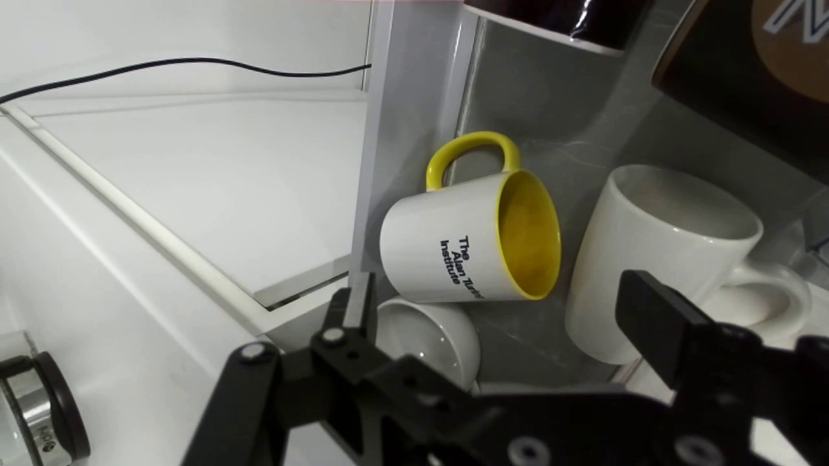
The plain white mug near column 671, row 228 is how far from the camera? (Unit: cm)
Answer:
19.6 cm.
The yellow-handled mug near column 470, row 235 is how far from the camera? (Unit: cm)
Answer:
25.7 cm.
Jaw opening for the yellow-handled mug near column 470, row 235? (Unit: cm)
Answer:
11.7 cm.
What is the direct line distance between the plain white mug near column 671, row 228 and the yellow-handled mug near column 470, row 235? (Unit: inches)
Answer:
4.0 in.
